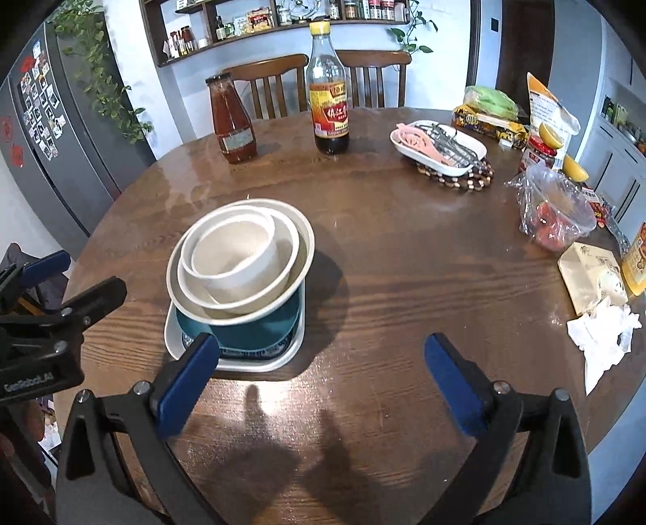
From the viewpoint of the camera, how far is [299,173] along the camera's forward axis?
39.0cm

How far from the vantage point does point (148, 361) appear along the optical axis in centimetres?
21.7

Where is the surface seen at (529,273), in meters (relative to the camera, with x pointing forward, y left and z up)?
(0.237, -0.264, -0.011)

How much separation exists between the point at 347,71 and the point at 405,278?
1.20 metres

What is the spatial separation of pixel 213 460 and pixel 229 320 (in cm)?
14.3

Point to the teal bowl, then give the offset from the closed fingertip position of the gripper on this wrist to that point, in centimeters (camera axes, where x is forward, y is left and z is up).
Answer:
(259, 329), offset (6.7, 5.5, -1.8)

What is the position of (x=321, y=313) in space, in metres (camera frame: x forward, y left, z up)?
(0.241, 0.003, -0.048)

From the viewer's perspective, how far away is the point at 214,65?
3.087 ft

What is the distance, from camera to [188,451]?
16.0 centimetres

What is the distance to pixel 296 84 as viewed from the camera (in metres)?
1.03

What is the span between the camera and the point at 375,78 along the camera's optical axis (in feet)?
3.19

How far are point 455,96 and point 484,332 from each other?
1618mm

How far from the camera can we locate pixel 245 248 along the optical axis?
22.8cm

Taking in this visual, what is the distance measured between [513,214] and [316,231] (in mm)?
309

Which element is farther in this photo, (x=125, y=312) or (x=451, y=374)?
(x=125, y=312)

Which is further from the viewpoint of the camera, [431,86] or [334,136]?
[431,86]

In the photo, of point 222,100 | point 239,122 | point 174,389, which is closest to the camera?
point 174,389

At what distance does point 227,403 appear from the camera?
7.56 inches
